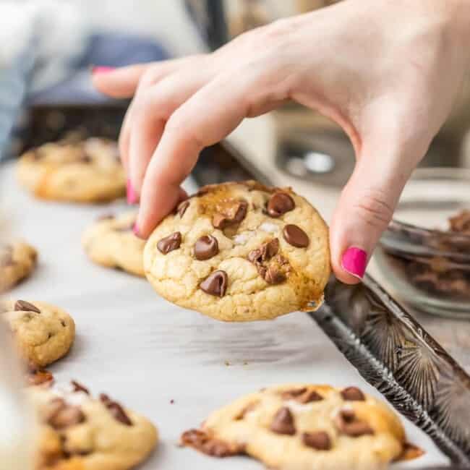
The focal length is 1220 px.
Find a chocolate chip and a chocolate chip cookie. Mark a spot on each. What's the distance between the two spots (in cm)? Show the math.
Chocolate chip: pixel (351, 424), depth ~ 40.0 cm
Chocolate chip cookie: pixel (303, 429), depth ~ 39.8 cm
Offset across the image ~ 1.6 cm
Depth offset = 40.0 - 39.8 = 0.2 cm
Total distance = sqrt(offset across the image**2 + depth offset**2) = sqrt(1.6**2 + 0.2**2) = 1.6 cm
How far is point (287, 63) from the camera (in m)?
0.47
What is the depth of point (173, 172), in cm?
48.7
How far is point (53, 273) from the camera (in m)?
0.58
